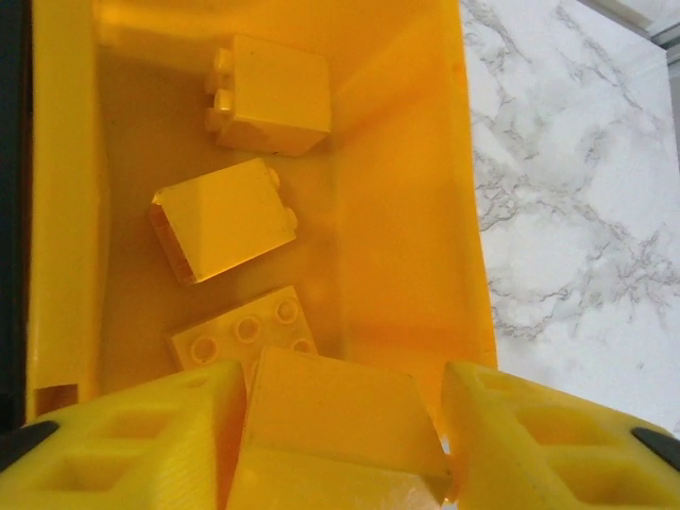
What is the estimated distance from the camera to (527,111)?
28.3 cm

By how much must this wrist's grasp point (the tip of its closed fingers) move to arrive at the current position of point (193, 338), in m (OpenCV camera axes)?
(-0.050, -0.001, 0.045)

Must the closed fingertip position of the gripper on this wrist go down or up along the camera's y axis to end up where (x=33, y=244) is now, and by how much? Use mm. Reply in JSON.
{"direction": "up", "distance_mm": 31}

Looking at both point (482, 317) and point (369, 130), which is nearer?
point (482, 317)

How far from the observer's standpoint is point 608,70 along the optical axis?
344 mm

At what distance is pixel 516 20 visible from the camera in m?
0.290

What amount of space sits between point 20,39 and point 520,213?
259mm

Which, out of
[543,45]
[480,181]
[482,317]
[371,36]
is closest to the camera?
[482,317]

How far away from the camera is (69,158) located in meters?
0.081

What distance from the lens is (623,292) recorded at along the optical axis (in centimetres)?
31.6

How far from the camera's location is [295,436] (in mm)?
77

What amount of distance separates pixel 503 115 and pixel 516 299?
0.391 feet

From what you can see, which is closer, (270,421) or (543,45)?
(270,421)

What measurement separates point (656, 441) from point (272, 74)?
15.0 cm

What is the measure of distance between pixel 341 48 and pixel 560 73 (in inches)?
8.96

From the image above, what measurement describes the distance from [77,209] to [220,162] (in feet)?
0.313

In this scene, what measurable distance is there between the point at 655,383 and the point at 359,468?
354 millimetres

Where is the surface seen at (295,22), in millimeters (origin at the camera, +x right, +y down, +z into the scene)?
(-15, -81, 146)

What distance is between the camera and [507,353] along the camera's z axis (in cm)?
24.7

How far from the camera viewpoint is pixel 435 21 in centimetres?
14.0

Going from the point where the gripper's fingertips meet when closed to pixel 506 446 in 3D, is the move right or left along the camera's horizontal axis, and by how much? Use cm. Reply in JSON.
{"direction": "right", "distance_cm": 2.3}

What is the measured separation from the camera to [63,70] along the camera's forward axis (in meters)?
0.082

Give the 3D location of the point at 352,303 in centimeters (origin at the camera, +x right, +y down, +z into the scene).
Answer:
(0.6, 2.2, 18.3)

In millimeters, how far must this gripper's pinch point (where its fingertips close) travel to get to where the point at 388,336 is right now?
70

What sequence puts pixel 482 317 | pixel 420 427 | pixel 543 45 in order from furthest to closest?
pixel 543 45
pixel 482 317
pixel 420 427

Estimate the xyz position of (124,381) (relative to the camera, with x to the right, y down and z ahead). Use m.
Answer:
(-0.075, 0.045, 0.145)
